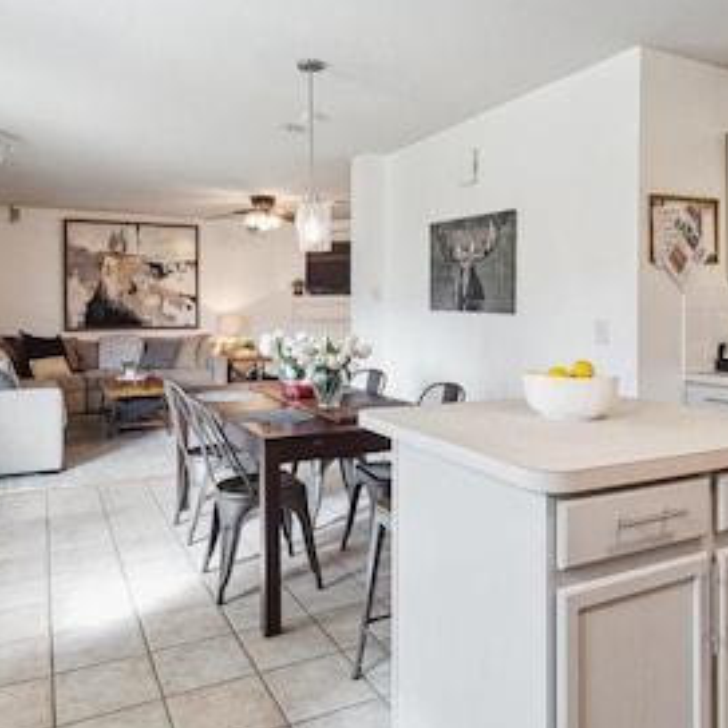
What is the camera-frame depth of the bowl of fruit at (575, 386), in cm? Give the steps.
Opposite edges: (522, 389), (617, 389)
Real size across the view ≈ 24.6 cm
Size in pixels = 617 − 522 = 95 px
Focal length ≈ 690 px
Distance = focal length × real size / size in pixels = 690 × 24.6 / 95 = 178.7 cm
